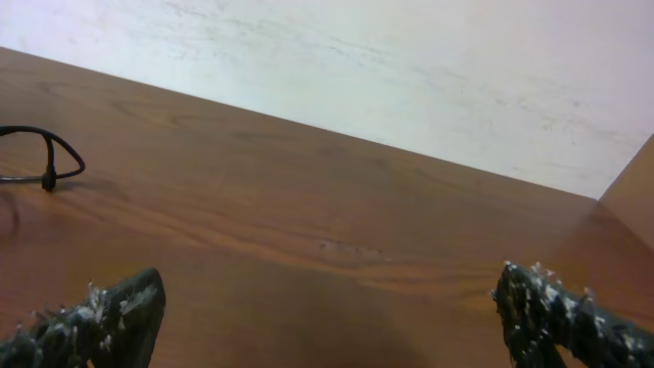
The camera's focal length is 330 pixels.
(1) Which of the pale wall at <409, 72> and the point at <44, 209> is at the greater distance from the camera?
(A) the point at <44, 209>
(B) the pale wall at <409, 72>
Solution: B
